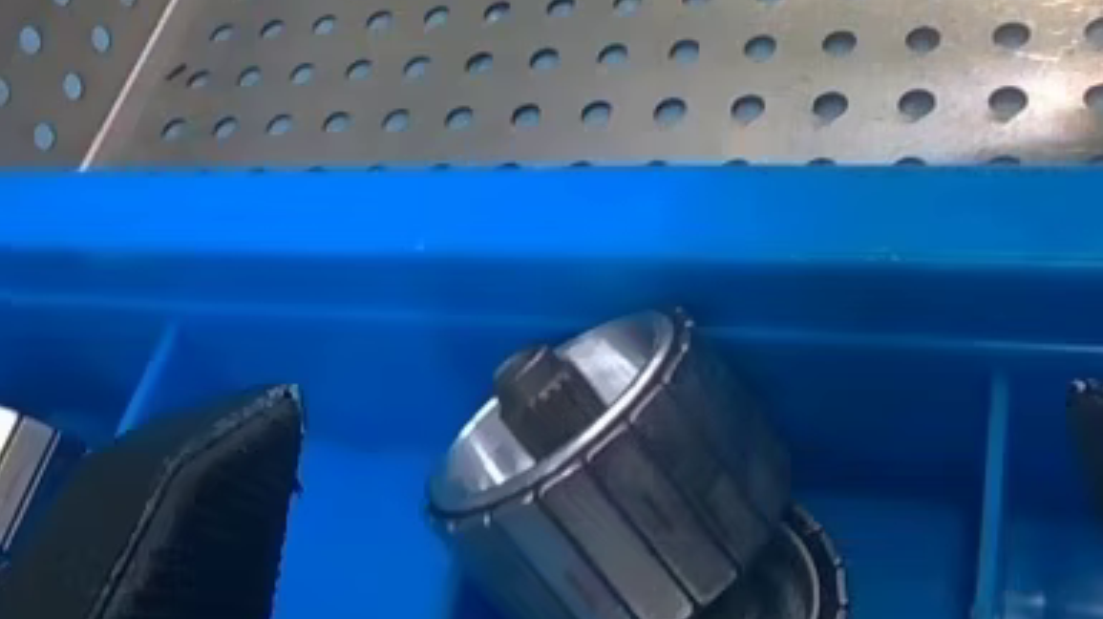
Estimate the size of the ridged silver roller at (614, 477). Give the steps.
Physical size ~ 3.4 cm
Edge pixels: (476, 584), (735, 385)
Size in the image = sqrt((735 - 476)**2 + (584 - 385)**2) = 327 px
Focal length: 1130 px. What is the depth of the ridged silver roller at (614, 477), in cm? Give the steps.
Depth = focal length * physical size / size in the image = 1130 * 3.4 / 327 = 11.7 cm
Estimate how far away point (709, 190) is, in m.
0.122
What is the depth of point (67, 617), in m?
0.064
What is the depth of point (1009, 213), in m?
0.110
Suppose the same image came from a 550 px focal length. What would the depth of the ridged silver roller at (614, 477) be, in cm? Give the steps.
Depth = focal length * physical size / size in the image = 550 * 3.4 / 327 = 5.7 cm
